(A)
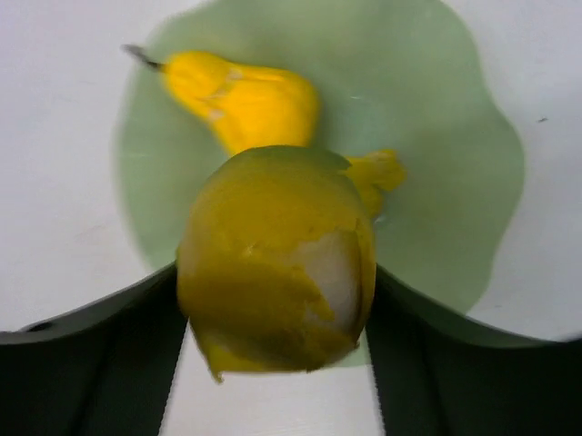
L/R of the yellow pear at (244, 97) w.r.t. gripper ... Left.
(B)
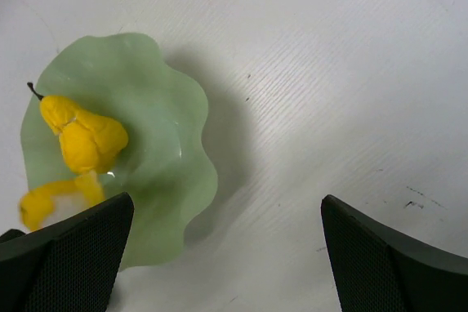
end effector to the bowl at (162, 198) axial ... 110 mm.
